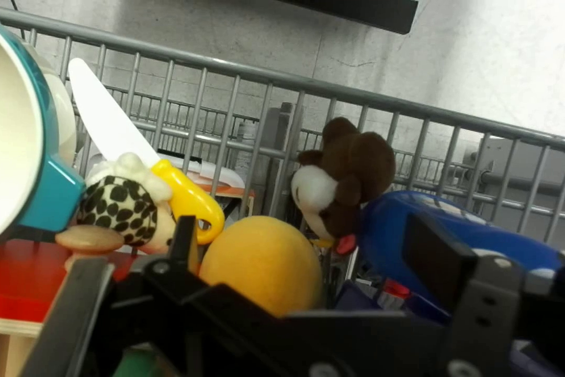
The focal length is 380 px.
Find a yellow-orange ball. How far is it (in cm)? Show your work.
Position in the image: (261, 262)
Endpoints: (215, 238), (321, 288)
Span in pixels = √((321 - 215)² + (288 - 238)²) = 117 px
Actual span ≈ 6.2 cm
Depth = focal length × actual span / span in pixels = 380 × 6.2 / 117 = 20.1 cm
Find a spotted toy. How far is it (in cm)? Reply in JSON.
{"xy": [117, 209], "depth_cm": 20.7}
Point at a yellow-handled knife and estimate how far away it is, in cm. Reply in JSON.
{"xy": [188, 193], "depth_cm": 22.3}
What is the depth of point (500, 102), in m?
0.98
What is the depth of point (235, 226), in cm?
21.7
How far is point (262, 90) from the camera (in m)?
0.95
